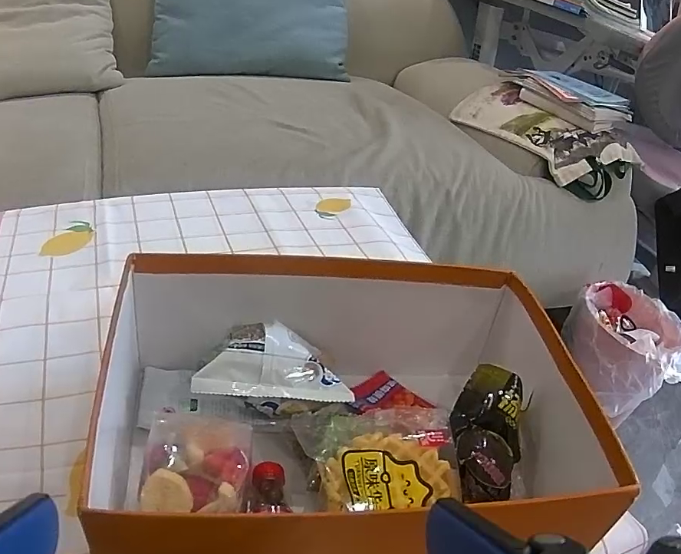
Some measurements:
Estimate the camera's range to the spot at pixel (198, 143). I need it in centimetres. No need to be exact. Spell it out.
eighty-four centimetres
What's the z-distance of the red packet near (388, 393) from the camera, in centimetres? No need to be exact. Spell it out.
forty-five centimetres
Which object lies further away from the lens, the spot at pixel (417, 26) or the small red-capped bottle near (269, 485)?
the spot at pixel (417, 26)
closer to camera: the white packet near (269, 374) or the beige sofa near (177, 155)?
the white packet
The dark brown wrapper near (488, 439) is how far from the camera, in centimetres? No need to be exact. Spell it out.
thirty-six centimetres
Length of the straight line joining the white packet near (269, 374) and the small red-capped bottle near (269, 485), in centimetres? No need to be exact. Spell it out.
seven centimetres
